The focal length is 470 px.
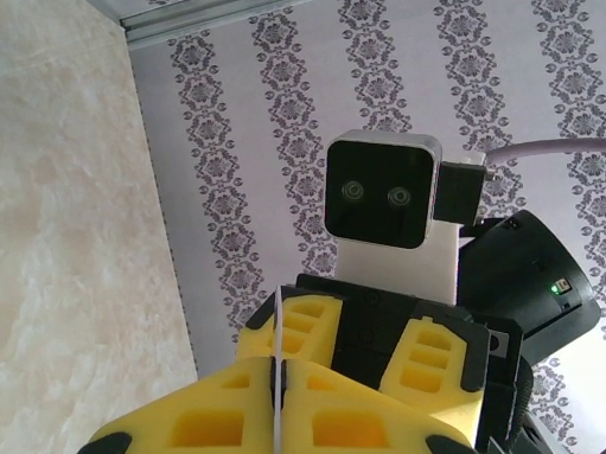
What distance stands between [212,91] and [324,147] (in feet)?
0.646

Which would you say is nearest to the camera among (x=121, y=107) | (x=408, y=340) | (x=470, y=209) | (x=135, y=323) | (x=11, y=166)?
(x=408, y=340)

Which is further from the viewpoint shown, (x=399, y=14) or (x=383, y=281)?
(x=399, y=14)

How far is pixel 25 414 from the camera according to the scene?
31.4 cm

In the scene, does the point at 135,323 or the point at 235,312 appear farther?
the point at 235,312

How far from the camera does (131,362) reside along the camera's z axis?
477 mm

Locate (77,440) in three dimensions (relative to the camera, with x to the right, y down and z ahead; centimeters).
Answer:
(-18.0, 17.0, 36.3)

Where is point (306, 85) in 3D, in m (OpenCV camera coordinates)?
(0.005, -0.216, 0.711)

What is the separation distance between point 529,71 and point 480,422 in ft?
2.095

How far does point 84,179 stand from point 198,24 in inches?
14.68

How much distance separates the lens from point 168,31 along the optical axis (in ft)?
2.322

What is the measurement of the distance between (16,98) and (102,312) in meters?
0.207

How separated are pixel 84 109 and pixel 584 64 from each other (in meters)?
0.668

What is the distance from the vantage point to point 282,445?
6.1 centimetres

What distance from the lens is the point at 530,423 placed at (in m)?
0.292

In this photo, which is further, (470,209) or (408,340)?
(470,209)

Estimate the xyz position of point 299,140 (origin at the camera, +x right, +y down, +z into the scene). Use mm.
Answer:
(-6, -133, 717)

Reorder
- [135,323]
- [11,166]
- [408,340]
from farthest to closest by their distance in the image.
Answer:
[135,323], [11,166], [408,340]

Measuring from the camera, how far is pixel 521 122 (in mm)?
686

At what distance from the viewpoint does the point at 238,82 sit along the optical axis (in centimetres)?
71.9

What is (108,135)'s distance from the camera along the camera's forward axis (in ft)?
1.739

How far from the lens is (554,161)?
0.675 meters

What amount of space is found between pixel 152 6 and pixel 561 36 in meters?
0.597
